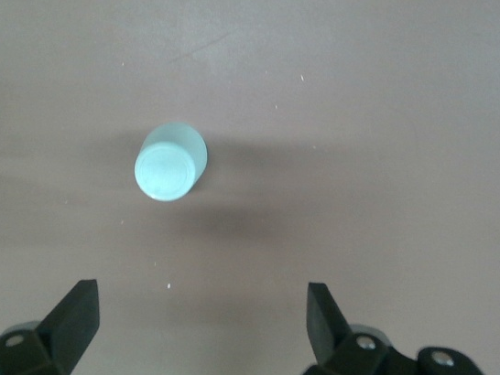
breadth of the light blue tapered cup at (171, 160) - 61 millimeters
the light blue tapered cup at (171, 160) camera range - 324 millimeters
